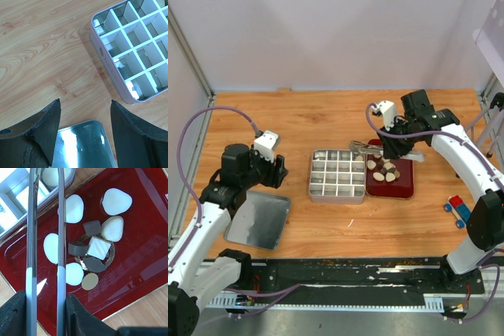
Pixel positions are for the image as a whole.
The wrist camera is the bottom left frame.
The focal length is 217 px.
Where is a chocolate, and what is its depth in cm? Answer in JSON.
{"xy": [111, 228], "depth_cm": 27.0}
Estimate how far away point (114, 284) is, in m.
0.305
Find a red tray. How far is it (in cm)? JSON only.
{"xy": [156, 251], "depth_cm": 28.9}
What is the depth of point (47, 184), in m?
0.262
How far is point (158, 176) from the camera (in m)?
0.262
